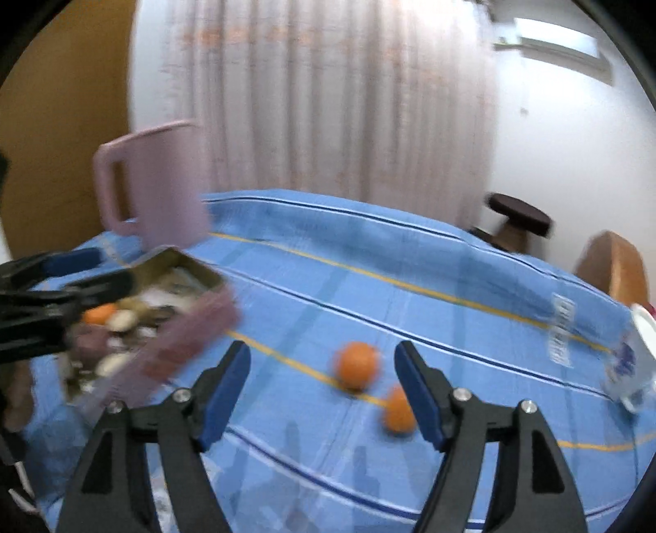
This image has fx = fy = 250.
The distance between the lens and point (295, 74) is 32 in.
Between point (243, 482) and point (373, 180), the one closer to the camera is point (243, 482).
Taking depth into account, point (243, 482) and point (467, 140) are 89 in apart.
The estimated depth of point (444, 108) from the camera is 50 in.
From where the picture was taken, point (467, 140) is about 60 in away.
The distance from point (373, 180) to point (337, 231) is 43 in.
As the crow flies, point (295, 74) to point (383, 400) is 47 in.
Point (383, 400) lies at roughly 7 in from the camera.
